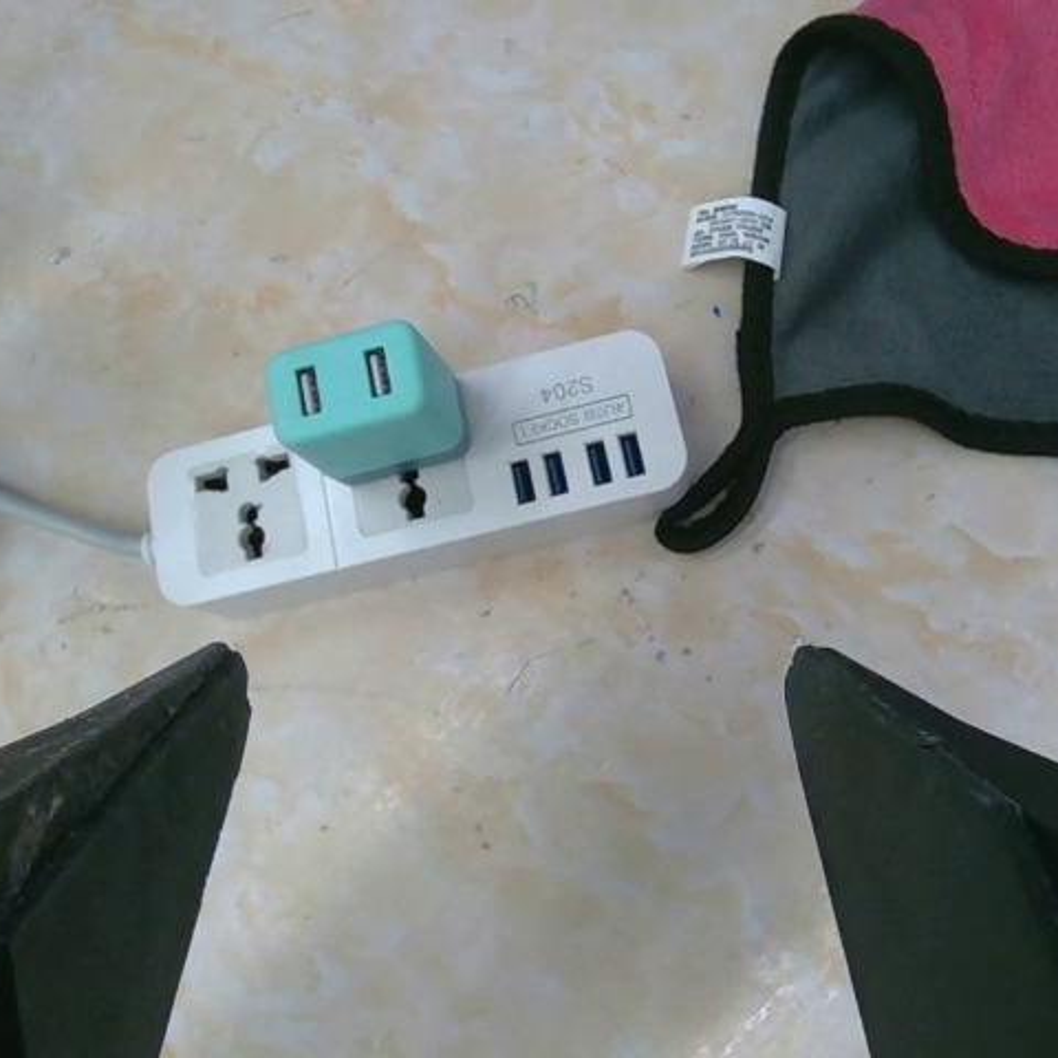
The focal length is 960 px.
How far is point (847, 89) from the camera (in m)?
0.298
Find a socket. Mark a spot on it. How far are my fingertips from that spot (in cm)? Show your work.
Where the fingertips would meet: pixel (521, 667), depth ≈ 14.9 cm
Socket: pixel (569, 468), depth ≈ 26.6 cm
Forward = object depth - fingertip depth = 26.6 - 14.9 = 11.7 cm
Right of the fingertips ≈ 1.0 cm
Down from the fingertips ≈ -3.9 cm
Total distance = sqrt(forward^2 + right^2 + down^2) = sqrt(11.7^2 + 1.0^2 + (-3.9)^2) = 12.4 cm
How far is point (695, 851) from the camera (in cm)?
27.1
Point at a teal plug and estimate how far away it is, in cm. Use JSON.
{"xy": [362, 386], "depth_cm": 22.9}
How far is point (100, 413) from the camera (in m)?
0.326
